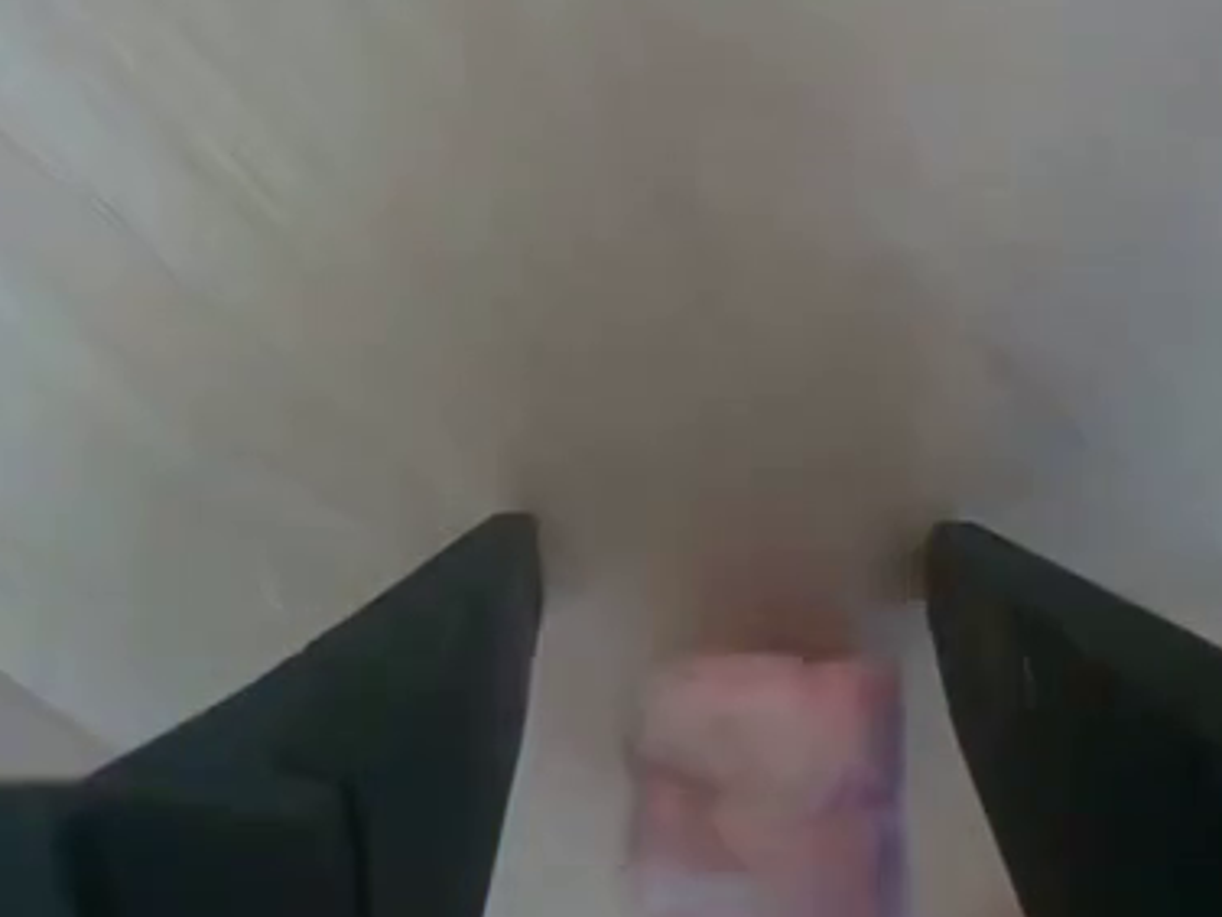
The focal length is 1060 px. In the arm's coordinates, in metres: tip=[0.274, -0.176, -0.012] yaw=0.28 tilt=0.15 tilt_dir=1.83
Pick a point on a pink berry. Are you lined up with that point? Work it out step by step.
Pink berry: pixel (768, 798)
Where the gripper would land: (747, 590)
Error right in the image ≈ 0.001 m
Error up in the image ≈ -0.017 m
Image right, in the arm's axes = (cos(yaw), sin(yaw)) = (cos(0.28), sin(0.28)) = (0.961, 0.276)
Image up, in the arm's axes = (-sin(yaw), cos(yaw)) = (-0.276, 0.961)
Move = error right × image right + error up × image up = 0.001 × (0.961, 0.276) + (-0.017) × (-0.276, 0.961) = (0.006, -0.016) m
Target = tip + move = (0.274, -0.176) + (0.006, -0.016) = (0.280, -0.192) m
Distance to move = √(0.006² + (-0.016)²) = 0.017 m
Lined up (within 0.02 m)? 0.017 < 0.02, so yes
